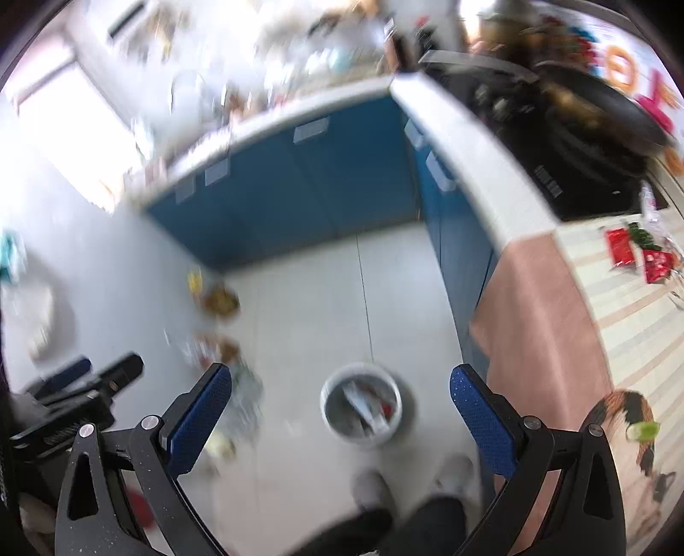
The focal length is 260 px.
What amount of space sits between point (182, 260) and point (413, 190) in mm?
1245

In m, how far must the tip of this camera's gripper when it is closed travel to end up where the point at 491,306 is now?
0.318

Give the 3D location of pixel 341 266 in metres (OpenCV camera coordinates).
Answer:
(0.010, -0.115, 1.334)

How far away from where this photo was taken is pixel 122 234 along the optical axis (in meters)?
0.880

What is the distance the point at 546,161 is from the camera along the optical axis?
31.7 cm

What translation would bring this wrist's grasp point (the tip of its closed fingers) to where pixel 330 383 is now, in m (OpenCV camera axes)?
(-0.031, 0.266, 0.682)

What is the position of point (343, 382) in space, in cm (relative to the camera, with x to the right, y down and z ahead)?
(1.3, 30.7, 83.4)

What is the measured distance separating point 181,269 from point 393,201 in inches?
45.16

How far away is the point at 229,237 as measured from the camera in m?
1.253

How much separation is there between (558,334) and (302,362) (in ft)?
3.503

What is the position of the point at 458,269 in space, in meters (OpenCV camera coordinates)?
(0.323, -0.055, 0.669)

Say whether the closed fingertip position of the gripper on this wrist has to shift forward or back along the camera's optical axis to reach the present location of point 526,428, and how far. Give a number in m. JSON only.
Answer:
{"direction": "back", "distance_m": 0.069}

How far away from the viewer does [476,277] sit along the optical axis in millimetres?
490

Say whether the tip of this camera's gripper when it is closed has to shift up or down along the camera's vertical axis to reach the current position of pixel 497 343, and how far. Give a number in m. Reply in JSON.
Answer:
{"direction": "down", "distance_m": 0.045}

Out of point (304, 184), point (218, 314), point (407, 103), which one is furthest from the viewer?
point (218, 314)

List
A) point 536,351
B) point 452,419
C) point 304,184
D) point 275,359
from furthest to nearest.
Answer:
point 275,359 → point 304,184 → point 452,419 → point 536,351

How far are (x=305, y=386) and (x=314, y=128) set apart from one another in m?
1.033

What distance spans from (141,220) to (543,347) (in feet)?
4.893

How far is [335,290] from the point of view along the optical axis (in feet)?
4.190

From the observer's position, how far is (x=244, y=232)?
1242 mm

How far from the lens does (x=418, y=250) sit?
1.216 meters

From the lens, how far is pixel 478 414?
81 millimetres

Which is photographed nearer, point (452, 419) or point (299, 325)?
point (452, 419)

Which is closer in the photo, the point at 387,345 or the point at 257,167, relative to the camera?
the point at 257,167

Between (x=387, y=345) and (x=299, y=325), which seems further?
(x=299, y=325)

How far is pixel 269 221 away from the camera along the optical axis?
1.192m

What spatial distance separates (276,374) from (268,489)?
0.565 m
